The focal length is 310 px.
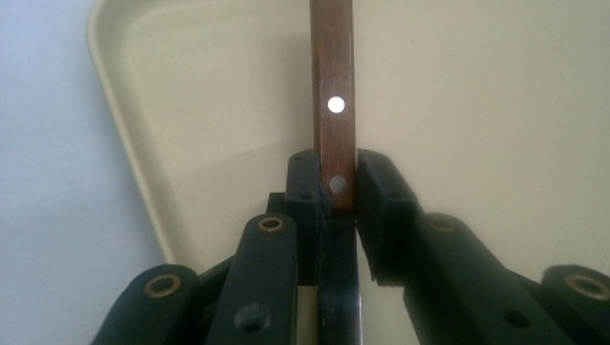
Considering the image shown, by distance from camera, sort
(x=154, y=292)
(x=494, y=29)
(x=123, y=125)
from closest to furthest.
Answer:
(x=154, y=292) → (x=123, y=125) → (x=494, y=29)

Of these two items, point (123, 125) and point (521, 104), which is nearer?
point (123, 125)

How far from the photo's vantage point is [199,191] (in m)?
0.114

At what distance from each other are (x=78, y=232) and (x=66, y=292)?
1.8 centimetres

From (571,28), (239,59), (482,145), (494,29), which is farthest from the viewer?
(571,28)

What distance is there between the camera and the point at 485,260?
0.201ft

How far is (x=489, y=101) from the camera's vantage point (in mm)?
170

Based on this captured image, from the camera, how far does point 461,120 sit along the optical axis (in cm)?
16.1

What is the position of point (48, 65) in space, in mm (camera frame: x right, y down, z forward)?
(-95, -40, 114)

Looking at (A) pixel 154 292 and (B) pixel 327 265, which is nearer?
(A) pixel 154 292

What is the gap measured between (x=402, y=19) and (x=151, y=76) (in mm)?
132

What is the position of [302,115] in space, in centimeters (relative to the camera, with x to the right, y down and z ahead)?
(-0.1, -2.5, 13.5)

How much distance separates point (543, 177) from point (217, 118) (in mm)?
167

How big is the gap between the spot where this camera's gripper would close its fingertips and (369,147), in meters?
0.038

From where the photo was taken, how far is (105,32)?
118mm

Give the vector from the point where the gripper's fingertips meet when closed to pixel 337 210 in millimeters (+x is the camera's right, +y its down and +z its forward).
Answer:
(0, 4, -21)

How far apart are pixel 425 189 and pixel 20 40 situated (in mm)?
171

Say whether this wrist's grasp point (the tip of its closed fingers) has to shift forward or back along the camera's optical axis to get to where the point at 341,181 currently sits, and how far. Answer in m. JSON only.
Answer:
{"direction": "back", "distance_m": 0.020}

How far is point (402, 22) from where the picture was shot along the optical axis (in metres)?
0.170

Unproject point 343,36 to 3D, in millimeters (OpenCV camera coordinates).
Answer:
(12, -42, 96)

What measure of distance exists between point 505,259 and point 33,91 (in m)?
0.203

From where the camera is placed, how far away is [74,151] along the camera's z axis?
10.7 centimetres

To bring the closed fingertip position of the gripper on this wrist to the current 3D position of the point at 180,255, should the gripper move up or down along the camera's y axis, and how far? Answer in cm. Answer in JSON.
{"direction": "down", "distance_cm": 2.1}

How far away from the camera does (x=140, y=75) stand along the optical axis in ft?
0.396

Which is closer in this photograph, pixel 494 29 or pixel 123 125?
pixel 123 125

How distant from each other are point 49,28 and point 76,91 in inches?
1.15

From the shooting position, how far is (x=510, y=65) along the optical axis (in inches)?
7.29
